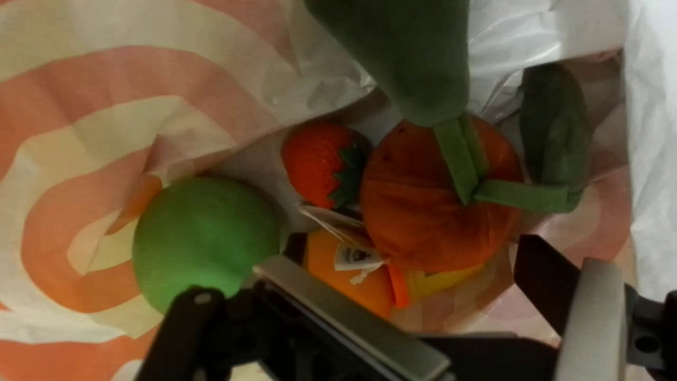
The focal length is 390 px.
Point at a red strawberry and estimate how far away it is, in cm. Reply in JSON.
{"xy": [311, 164], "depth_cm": 20.4}
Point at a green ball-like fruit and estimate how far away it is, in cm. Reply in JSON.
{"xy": [206, 238], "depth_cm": 20.4}
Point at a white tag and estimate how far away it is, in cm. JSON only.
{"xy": [350, 258], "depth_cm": 22.1}
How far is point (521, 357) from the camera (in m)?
0.088
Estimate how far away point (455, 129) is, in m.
0.155
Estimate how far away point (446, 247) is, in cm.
18.3
